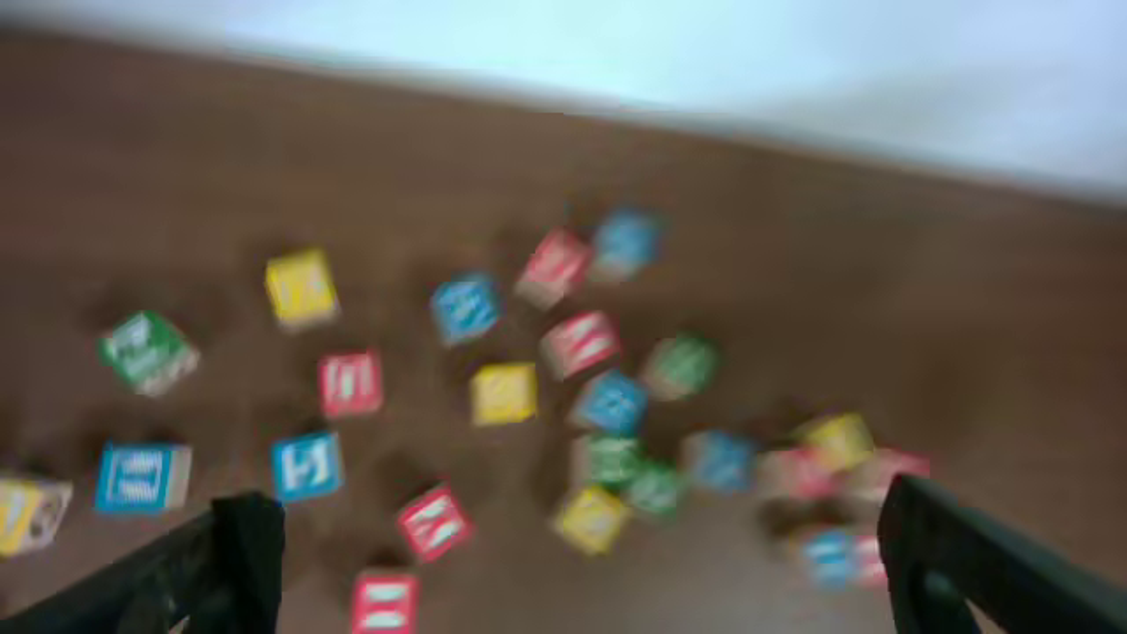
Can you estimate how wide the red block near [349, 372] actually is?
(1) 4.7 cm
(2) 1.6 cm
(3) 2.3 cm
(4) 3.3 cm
(4) 3.3 cm

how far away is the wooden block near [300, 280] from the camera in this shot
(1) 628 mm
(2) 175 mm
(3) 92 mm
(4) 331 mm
(4) 331 mm

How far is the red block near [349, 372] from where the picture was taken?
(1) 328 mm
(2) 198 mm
(1) 328 mm

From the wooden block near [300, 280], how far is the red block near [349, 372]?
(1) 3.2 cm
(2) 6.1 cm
(2) 6.1 cm

